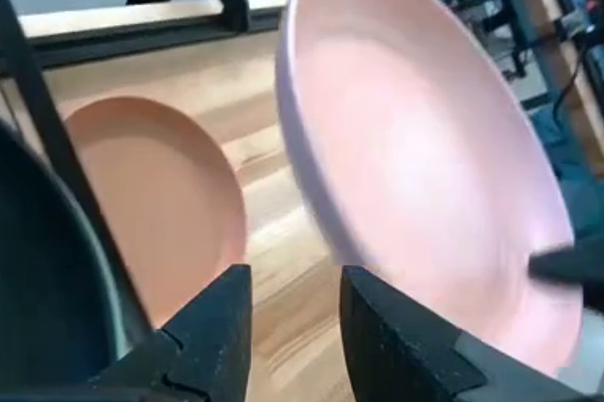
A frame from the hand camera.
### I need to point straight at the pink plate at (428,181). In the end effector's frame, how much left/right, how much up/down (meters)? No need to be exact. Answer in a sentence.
Aligning the claw with the pink plate at (428,181) in the gripper's own frame takes 0.07 m right and 0.02 m down.

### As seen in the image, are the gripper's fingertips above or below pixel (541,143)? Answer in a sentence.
In the image, the gripper's fingertips are below pixel (541,143).

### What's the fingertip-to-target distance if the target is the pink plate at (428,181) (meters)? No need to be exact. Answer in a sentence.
The distance from the fingertips to the pink plate at (428,181) is 0.16 m.

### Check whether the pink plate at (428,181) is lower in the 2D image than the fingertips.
No.

